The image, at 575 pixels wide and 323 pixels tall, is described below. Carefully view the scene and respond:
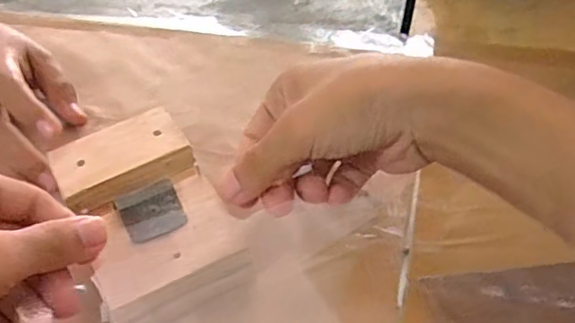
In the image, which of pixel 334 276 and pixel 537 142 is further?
pixel 334 276

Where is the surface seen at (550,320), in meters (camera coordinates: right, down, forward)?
(0.134, 0.081, 0.288)

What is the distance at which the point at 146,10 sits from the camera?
556 mm

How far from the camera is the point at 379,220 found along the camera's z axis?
13.68 inches

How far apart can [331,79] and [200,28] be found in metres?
0.286

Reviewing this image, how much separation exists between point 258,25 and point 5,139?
0.825 feet

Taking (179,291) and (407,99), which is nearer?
(407,99)

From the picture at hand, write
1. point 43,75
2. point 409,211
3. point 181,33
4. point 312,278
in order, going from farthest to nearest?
point 181,33
point 43,75
point 409,211
point 312,278

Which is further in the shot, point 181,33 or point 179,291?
point 181,33

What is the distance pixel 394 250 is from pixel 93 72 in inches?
11.33

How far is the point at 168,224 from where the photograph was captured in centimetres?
31.1

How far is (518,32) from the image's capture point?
0.496 meters

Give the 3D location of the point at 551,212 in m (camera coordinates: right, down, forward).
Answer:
(0.121, 0.023, 0.260)

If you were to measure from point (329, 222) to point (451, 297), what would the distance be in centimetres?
8.2

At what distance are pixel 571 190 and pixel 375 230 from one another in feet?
0.396

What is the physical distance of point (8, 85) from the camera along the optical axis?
14.37 inches

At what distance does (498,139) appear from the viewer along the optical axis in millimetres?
257

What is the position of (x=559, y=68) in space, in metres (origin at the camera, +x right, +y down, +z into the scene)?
(0.215, -0.073, 0.448)

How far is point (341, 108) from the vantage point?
0.887 ft

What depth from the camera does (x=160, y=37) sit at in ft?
1.670

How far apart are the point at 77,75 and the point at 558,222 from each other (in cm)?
37.0

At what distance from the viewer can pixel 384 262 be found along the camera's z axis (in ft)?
1.065

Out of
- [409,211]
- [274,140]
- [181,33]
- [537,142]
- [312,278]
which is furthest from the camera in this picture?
[181,33]
